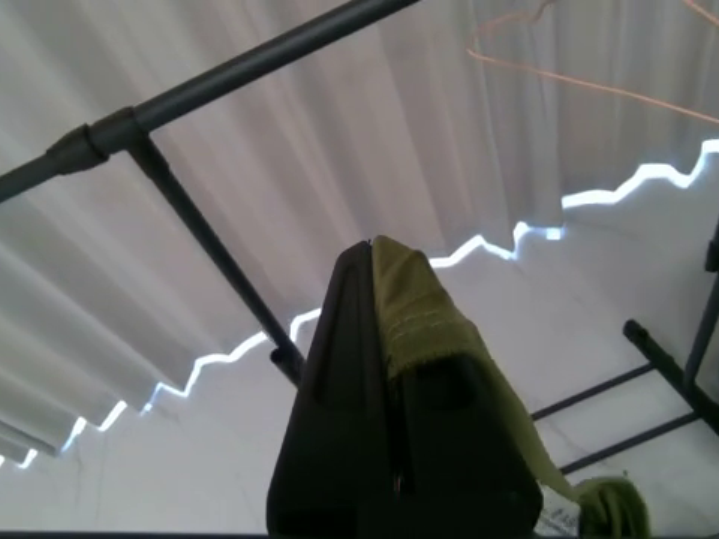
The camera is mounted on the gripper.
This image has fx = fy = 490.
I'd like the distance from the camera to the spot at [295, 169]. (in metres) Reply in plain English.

1.26m from the camera.

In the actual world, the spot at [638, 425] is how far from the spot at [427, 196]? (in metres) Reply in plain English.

My estimate is 0.79m.

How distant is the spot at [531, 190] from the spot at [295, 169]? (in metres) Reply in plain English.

Looks like 0.73m.

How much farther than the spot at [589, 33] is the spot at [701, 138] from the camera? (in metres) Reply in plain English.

Looks like 0.33m.

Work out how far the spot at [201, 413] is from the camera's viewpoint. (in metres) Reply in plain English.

Estimated at 1.57m.

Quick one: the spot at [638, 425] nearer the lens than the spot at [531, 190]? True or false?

True.

